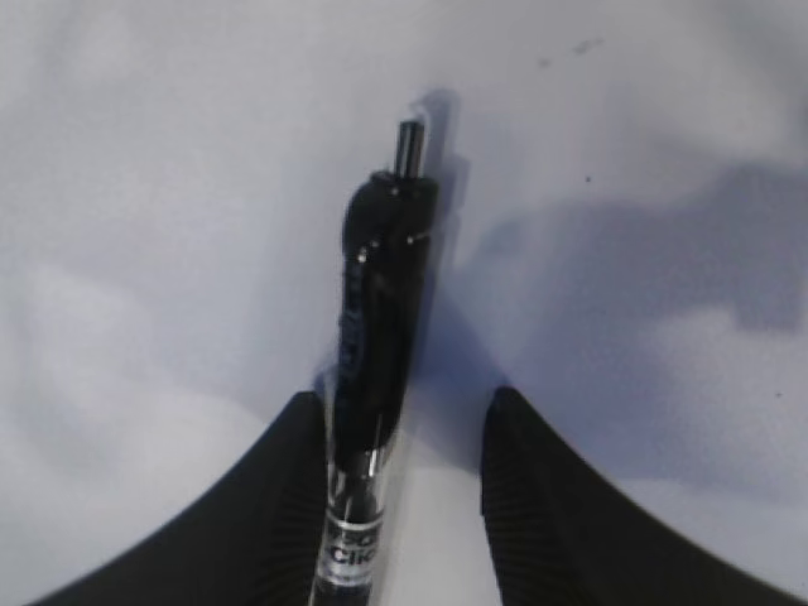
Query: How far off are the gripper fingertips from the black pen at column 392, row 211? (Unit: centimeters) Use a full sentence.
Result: The gap from the gripper tips to the black pen at column 392, row 211 is around 4 cm.
